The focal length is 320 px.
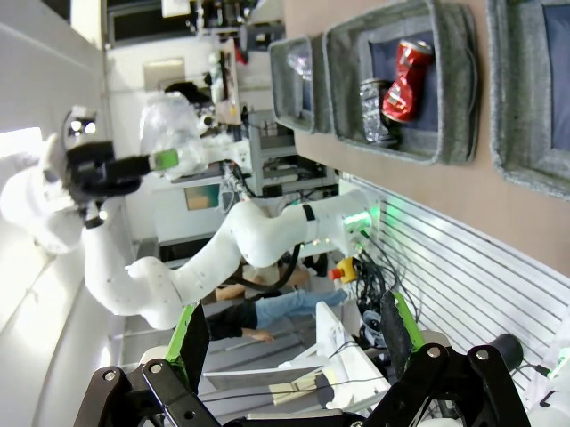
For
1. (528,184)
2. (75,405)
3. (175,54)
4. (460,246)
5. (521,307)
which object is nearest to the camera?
(528,184)

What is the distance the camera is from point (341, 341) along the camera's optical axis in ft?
3.419

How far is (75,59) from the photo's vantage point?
3.307 metres

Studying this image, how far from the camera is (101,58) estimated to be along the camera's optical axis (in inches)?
174.62

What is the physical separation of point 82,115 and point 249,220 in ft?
1.605

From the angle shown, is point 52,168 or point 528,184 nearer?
point 528,184

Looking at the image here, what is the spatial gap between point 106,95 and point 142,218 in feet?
7.284

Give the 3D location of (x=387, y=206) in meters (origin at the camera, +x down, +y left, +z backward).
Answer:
(-0.041, -0.283, -0.850)

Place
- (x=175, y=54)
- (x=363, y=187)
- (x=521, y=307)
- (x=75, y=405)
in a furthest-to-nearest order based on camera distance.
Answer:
(x=175, y=54) → (x=75, y=405) → (x=363, y=187) → (x=521, y=307)

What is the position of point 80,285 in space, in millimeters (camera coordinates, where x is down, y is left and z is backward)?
(650, 2074, -2860)

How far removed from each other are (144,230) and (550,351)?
5430 mm

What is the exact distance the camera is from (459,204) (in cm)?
42.8

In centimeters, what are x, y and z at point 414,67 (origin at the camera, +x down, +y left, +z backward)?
(-21.8, -18.5, -39.7)

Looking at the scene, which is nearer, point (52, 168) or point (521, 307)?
point (52, 168)

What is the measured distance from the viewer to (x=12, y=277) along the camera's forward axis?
1.684 meters

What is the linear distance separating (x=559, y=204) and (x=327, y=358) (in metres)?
0.993

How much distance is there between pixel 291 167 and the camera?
108.65 inches

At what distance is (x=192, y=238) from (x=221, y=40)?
10.968ft

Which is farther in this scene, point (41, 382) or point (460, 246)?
point (41, 382)

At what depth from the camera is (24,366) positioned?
152.7 centimetres

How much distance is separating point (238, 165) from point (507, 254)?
2.512 metres

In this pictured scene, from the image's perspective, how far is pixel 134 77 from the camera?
15.575 ft

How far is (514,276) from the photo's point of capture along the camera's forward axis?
48.4 centimetres
